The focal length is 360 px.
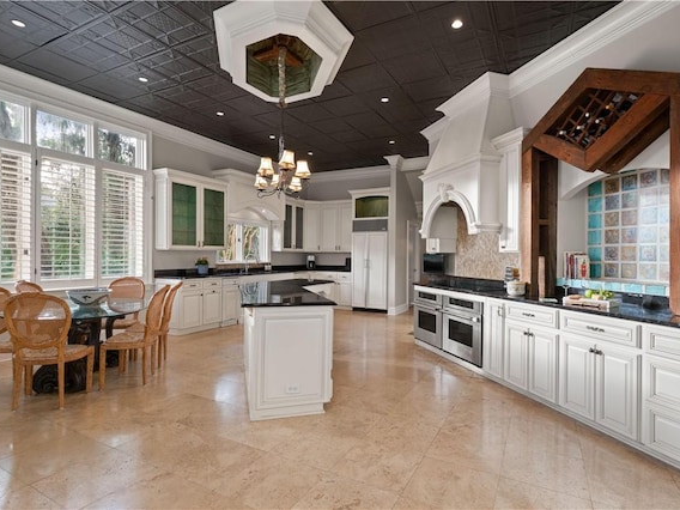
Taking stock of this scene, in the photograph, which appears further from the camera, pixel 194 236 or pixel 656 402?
pixel 194 236

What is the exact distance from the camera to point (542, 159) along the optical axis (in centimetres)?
380

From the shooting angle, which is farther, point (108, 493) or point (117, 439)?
point (117, 439)

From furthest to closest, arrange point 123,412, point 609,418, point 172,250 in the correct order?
point 172,250 > point 123,412 > point 609,418

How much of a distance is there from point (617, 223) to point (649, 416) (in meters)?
1.89

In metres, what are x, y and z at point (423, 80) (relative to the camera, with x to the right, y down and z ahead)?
(1.03, -2.14, 4.34)

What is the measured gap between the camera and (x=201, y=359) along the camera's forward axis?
4.67 meters

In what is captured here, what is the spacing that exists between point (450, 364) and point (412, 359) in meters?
0.49

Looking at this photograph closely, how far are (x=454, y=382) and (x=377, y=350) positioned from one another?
4.79ft

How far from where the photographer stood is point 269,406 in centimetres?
300

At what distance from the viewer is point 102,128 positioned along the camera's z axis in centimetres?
557

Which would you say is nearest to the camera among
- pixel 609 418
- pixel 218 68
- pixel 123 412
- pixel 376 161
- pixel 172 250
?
pixel 609 418

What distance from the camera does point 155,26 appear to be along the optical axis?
352cm

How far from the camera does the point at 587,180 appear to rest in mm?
3382

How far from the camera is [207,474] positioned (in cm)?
224

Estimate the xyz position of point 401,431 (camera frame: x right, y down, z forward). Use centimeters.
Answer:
(48, 137, 276)

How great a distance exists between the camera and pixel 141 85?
15.9 ft

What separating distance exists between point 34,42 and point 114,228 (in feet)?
8.31

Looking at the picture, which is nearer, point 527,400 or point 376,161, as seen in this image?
point 527,400

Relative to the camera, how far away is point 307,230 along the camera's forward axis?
923 centimetres

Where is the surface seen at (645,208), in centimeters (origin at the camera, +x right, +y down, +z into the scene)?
(282, -42, 317)

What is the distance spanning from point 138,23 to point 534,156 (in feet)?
13.7

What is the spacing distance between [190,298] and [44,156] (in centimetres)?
272
